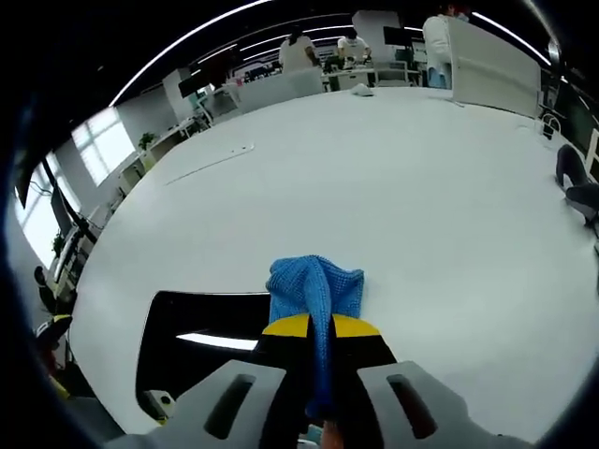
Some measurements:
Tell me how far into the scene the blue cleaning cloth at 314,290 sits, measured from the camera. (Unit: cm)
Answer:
The depth is 11.3 cm.
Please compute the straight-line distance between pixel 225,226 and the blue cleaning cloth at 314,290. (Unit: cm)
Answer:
I'd say 17.7 cm.
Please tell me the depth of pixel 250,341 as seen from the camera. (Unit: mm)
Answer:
Depth: 132 mm.
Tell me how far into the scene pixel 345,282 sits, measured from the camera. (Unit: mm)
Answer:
About 126 mm.
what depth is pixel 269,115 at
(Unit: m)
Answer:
Roughly 0.639 m.
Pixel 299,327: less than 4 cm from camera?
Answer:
no
